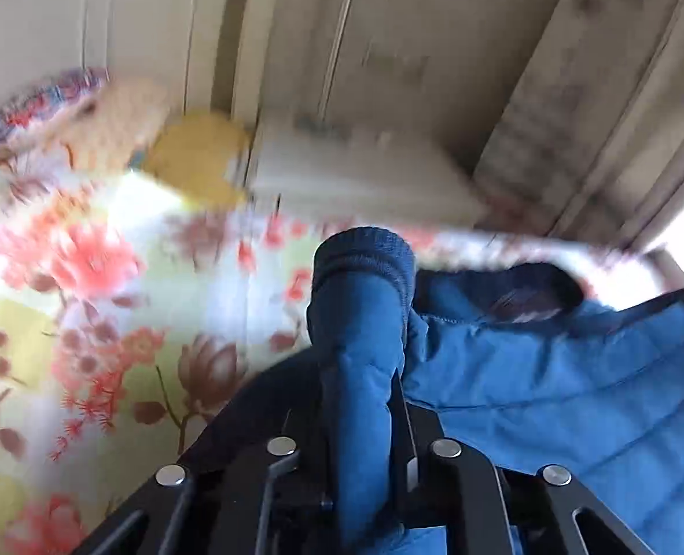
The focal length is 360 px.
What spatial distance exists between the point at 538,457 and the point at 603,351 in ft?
0.342

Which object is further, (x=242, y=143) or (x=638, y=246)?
(x=242, y=143)

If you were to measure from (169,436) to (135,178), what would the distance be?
23.7 centimetres

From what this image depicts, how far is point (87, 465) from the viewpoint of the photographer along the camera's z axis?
0.142 m

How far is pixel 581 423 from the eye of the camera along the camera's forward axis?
0.175m

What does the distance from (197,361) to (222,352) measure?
0.018m

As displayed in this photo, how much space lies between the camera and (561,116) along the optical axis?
25.76 inches

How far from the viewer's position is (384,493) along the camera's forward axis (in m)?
0.072

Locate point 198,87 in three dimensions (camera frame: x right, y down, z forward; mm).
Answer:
(-375, -494, 777)

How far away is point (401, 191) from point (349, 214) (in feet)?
0.392

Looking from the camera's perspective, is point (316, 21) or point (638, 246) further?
point (316, 21)

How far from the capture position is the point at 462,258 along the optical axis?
34.4 centimetres

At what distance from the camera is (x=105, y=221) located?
0.247 m

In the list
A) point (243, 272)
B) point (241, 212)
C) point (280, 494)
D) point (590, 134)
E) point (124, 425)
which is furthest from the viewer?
point (590, 134)

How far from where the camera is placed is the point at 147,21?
0.611m

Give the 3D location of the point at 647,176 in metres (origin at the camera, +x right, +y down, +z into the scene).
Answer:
(0.550, -0.192, 0.449)

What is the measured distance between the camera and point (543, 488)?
5.8 centimetres

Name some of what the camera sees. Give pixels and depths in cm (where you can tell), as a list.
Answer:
- blue quilted puffer jacket (577, 396): 18.8 cm
- floral bedspread (39, 326)
